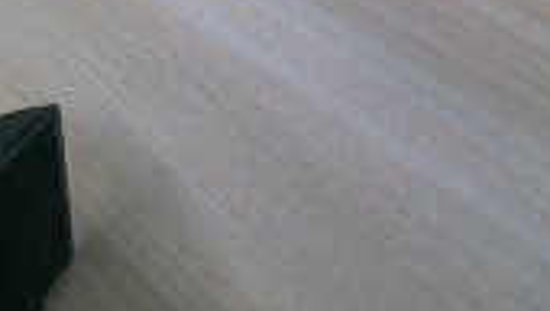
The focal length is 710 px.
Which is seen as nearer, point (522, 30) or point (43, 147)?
point (43, 147)

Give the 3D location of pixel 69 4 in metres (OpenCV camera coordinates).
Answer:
(-0.034, -0.025, 0.117)

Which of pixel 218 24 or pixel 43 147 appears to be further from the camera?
pixel 218 24

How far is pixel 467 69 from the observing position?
0.107 m

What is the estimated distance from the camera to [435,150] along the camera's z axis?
0.336 feet

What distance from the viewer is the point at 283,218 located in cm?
10.0

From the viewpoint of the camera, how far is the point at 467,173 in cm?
10.1

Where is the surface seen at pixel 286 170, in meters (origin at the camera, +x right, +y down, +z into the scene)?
(0.002, 0.002, 0.103)

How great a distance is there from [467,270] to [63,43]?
0.234 ft

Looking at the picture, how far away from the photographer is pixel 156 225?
0.333 feet

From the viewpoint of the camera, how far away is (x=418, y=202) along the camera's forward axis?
100 mm

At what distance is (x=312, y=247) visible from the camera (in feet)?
0.323

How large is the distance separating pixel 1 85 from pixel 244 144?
0.131 ft

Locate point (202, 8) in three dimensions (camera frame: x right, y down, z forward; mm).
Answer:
(-12, -24, 115)

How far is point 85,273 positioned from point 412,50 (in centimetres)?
5.8

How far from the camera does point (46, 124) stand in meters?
0.076

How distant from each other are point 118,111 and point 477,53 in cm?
5.6

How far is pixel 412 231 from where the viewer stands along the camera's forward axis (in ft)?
0.322

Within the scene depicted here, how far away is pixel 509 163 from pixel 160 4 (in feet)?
0.200

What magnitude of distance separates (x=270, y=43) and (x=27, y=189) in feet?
0.164
